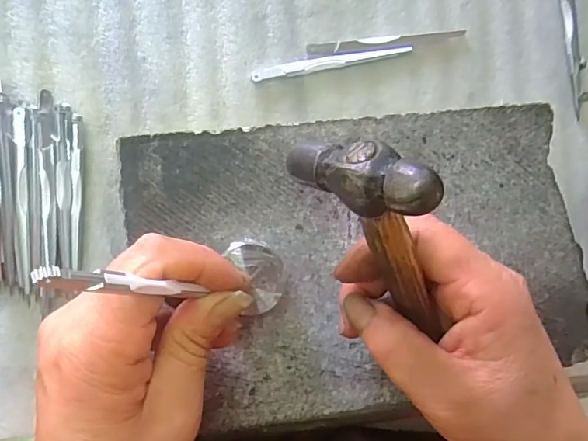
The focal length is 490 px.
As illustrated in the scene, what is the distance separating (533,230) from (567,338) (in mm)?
63

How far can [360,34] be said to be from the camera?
0.31 metres

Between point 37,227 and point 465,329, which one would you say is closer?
point 465,329

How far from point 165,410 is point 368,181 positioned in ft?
0.36

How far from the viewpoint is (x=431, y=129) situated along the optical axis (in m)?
0.26

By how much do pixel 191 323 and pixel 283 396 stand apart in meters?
0.09

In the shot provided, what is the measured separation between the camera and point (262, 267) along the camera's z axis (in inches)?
8.82

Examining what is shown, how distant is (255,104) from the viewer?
0.976ft

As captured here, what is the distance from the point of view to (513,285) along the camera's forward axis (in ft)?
0.63

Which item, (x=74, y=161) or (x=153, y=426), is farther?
(x=74, y=161)

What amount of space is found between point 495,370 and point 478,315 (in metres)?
0.02

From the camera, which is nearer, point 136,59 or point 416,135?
point 416,135

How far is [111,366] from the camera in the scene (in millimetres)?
157

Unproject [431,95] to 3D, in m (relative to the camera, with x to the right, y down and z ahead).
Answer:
(0.088, -0.080, 0.319)

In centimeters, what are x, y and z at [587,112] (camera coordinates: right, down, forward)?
(19.8, -7.3, 34.0)

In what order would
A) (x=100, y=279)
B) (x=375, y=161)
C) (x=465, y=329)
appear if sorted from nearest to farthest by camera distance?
1. (x=100, y=279)
2. (x=375, y=161)
3. (x=465, y=329)

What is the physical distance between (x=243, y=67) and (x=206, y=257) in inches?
6.18

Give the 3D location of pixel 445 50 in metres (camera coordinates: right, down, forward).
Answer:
(0.097, -0.109, 0.318)

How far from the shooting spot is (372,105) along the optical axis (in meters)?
0.31

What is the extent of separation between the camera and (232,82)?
0.966 feet

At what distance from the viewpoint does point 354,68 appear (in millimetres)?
310

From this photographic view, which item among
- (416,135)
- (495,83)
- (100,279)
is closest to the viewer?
(100,279)

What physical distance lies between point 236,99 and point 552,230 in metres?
0.19
